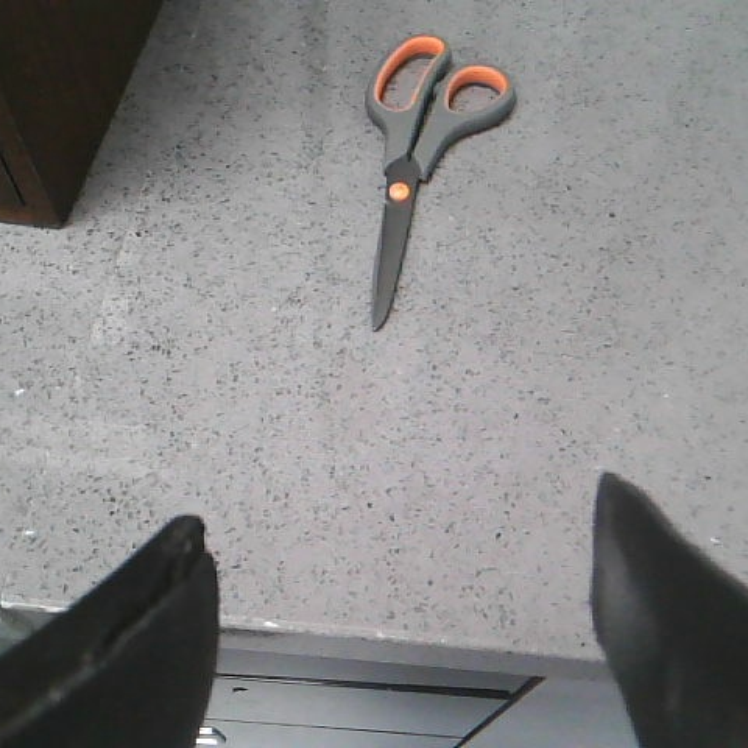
Quick sanity check: is the scissors closer than 20 centimeters to the end effector tips?
[a] No
[b] Yes
[a] No
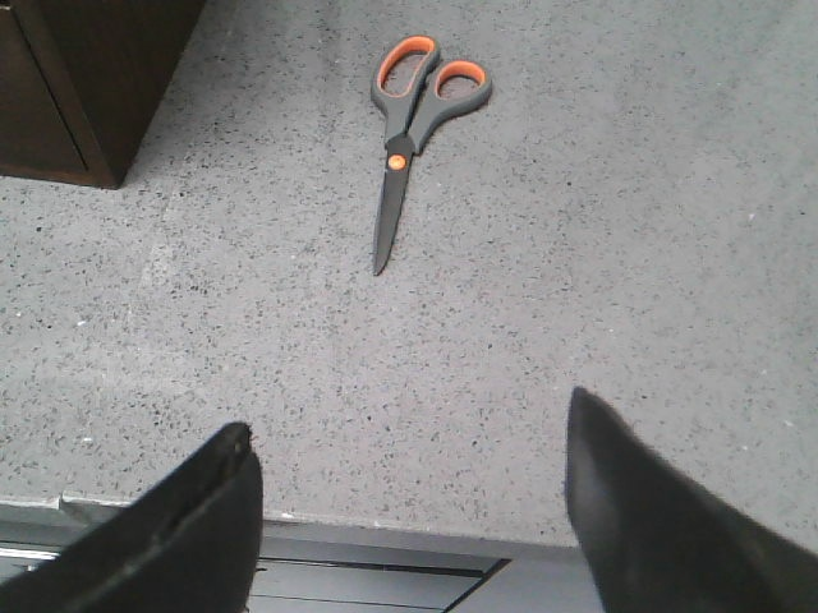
Quick sanity check: is the scissors closer than 50 centimeters to the end effector tips?
[a] Yes
[b] No
[a] Yes
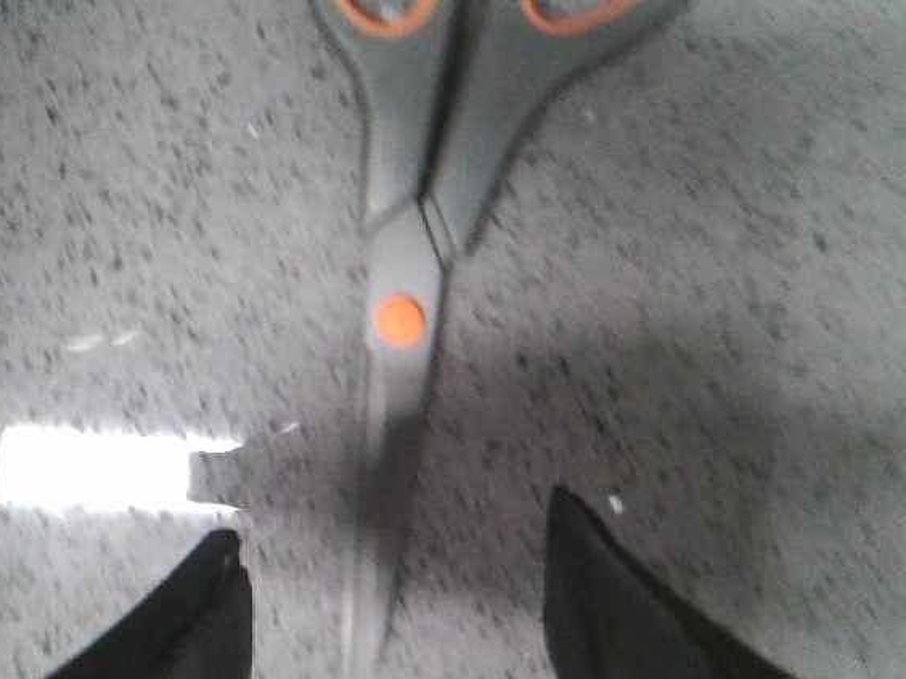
Quick sanity check: is the scissors closer than 25 centimeters to the end effector tips?
[a] No
[b] Yes
[b] Yes
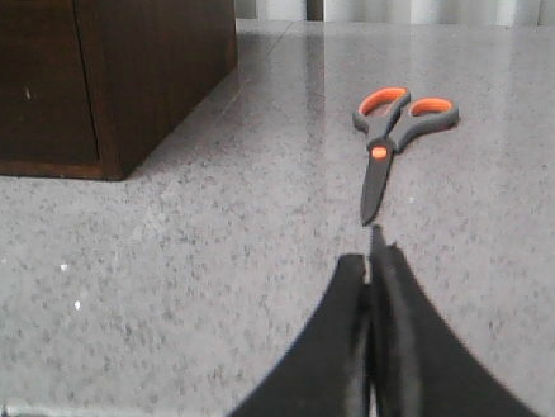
Quick sanity check: is the drawer at pixel (24, 93) closer than 20 centimeters to the end effector tips?
[a] No
[b] Yes
[a] No
